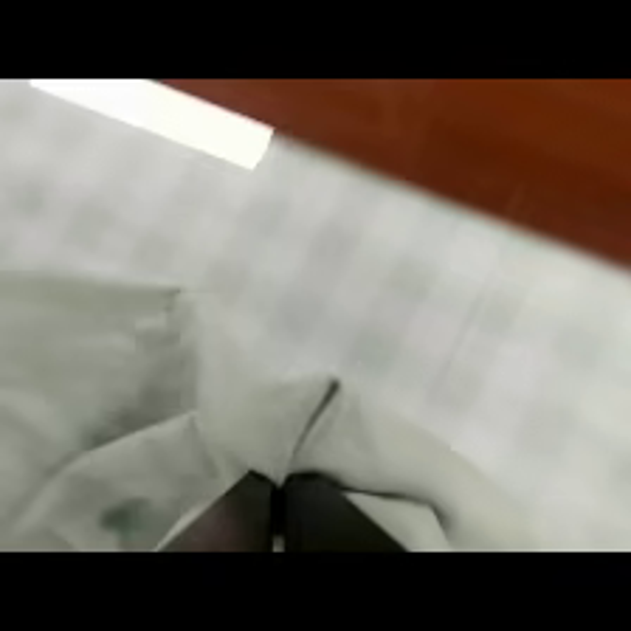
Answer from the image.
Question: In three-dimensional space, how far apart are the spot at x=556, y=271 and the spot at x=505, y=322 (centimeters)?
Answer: 6.8 cm or so.

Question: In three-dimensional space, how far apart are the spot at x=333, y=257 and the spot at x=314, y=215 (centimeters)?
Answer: 5.1 cm or so.

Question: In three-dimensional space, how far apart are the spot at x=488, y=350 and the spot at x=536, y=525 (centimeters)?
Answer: 15.2 cm or so.

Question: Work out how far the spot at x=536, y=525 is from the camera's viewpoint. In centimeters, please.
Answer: Roughly 51.4 cm.

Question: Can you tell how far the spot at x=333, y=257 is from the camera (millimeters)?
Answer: I'd say 621 mm.

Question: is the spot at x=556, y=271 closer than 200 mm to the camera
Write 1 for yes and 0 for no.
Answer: 0

